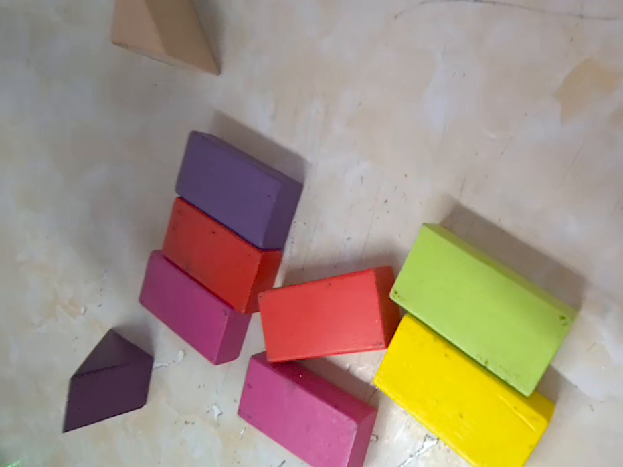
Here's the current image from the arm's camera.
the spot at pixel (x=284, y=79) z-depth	22.3cm
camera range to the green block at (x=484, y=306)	14.5cm
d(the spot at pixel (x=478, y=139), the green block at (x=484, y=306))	5.9cm
